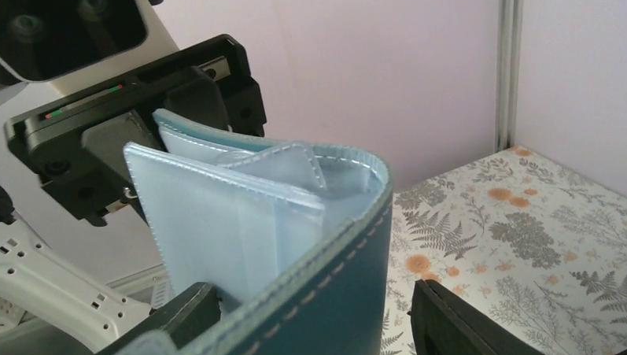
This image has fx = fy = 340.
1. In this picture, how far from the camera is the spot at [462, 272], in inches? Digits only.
21.3
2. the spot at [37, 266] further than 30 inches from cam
No.
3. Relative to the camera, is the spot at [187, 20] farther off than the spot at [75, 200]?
Yes.
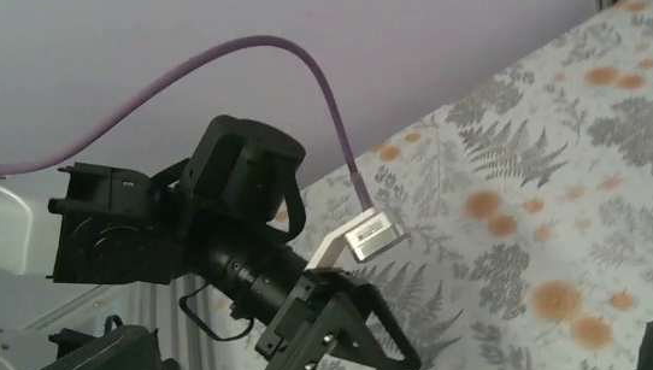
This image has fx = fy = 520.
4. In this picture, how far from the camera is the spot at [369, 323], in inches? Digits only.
20.4
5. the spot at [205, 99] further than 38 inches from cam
No.
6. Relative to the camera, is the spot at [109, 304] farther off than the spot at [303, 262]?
Yes.
